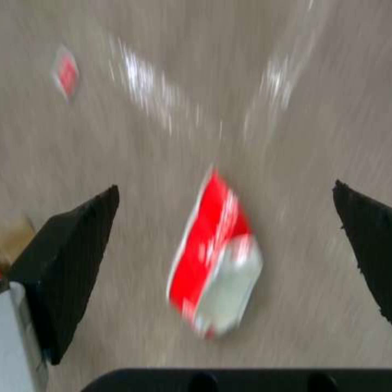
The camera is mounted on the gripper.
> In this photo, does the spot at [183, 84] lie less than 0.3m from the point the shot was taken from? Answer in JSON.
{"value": false}
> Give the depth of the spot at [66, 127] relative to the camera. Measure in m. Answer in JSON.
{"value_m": 0.521}
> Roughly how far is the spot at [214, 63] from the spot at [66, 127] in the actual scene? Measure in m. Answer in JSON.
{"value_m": 0.312}
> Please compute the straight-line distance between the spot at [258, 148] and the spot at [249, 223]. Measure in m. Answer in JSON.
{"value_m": 0.078}
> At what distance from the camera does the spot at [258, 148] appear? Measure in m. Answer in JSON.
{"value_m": 0.359}
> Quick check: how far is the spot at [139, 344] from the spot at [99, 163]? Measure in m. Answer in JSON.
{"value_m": 0.248}
